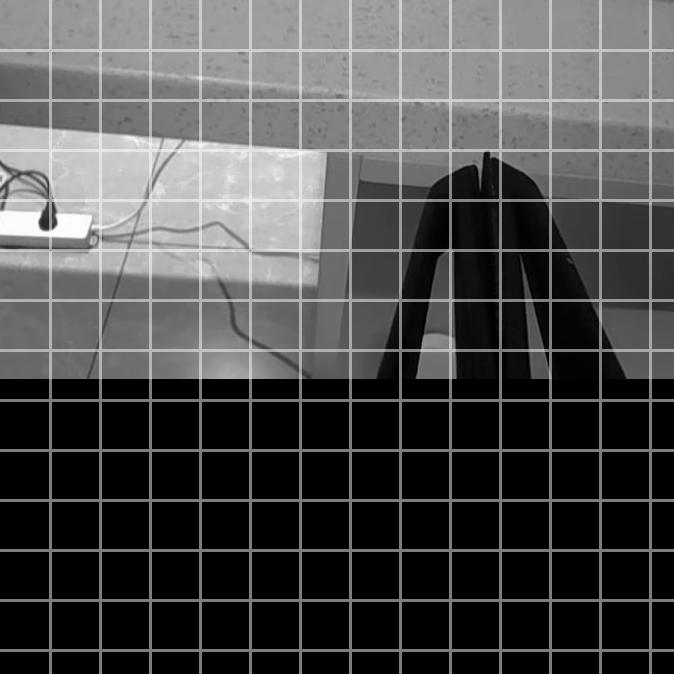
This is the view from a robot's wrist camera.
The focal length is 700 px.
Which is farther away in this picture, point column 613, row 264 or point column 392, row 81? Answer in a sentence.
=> From the camera's viewpoint, the farther of point column 613, row 264 and point column 392, row 81 is point column 613, row 264.
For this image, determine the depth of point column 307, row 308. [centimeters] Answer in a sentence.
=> The range from the camera to point column 307, row 308 is 121.8 centimeters.
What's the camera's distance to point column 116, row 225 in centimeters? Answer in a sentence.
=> The distance between the lens and point column 116, row 225 is 132.2 centimeters.
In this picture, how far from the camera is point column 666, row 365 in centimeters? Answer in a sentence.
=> From where the picture was taken, point column 666, row 365 is about 66.7 centimeters away.
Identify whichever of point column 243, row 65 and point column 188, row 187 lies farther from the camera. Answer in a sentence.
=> Of point column 243, row 65 and point column 188, row 187, the camera is farther from point column 188, row 187.
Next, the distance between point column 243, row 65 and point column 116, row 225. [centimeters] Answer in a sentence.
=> In the real scene, point column 243, row 65 and point column 116, row 225 are separated by 104.5 centimeters, point to point.
